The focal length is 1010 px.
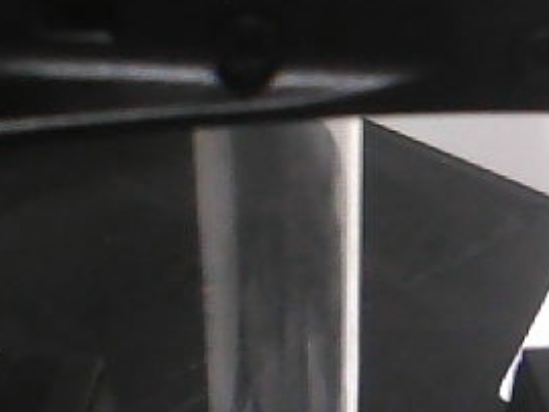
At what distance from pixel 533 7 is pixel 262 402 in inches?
2.23

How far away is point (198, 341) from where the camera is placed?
25.71 inches

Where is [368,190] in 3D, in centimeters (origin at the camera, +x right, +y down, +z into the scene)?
(8.0, -1.3, 85.0)

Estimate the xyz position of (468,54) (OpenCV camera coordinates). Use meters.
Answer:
(0.016, -0.013, 0.082)

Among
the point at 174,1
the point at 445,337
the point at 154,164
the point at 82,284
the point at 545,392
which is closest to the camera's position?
the point at 174,1

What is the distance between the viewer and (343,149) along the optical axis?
4.09 inches

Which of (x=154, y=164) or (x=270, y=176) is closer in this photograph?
(x=270, y=176)

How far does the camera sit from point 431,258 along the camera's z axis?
0.75 m

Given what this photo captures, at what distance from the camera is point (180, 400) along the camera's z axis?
1.964 feet

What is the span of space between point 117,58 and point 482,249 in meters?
0.71

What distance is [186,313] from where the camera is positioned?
682 millimetres

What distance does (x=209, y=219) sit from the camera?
107 millimetres

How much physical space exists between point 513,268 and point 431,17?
0.68 meters

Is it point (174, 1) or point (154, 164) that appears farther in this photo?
point (154, 164)

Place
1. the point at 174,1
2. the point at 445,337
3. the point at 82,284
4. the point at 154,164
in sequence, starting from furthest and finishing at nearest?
the point at 154,164
the point at 82,284
the point at 445,337
the point at 174,1

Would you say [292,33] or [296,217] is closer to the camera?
[292,33]

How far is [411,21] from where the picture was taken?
7.9 centimetres

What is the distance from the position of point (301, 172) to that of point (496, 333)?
1.923ft

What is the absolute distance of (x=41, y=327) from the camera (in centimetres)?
66.7

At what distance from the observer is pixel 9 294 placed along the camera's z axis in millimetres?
705

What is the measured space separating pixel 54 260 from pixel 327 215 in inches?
26.14

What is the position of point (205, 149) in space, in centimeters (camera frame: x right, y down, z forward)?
(-0.7, -0.6, 10.3)

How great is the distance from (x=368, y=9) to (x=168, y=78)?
0.055ft
